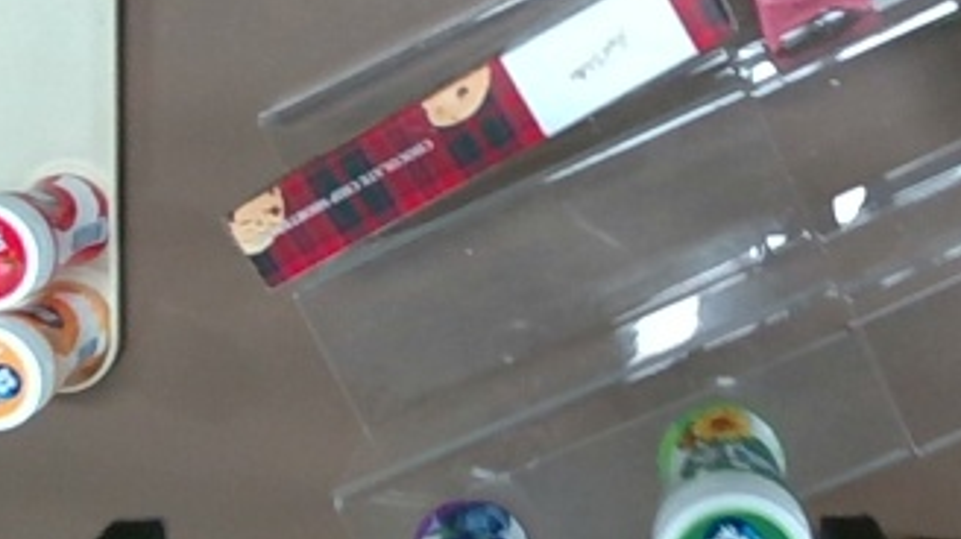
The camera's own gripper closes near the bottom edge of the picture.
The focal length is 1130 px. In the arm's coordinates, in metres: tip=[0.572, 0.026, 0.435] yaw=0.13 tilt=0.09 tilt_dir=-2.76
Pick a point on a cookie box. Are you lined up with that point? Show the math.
Cookie box: at (479, 121)
Where the gripper would land: (636, 117)
Offset right in the picture ~ -0.063 m
Offset up in the picture ~ 0.013 m
Picture right, in the arm's axes = (cos(yaw), sin(yaw)) = (cos(0.13), sin(0.13)) = (0.992, 0.130)
Picture up, in the arm's axes = (-sin(yaw), cos(yaw)) = (-0.130, 0.992)
Move = offset right * picture right + offset up * picture up = -0.063 * (0.992, 0.130) + 0.013 * (-0.130, 0.992) = (-0.064, 0.005) m
Goal = tip + move = (0.572, 0.026) + (-0.064, 0.005) = (0.508, 0.031) m
Length of the move = sqrt((-0.064)**2 + 0.005**2) = 0.064 m
Lined up (within 0.02 m)? 0.064 >= 0.02, so no
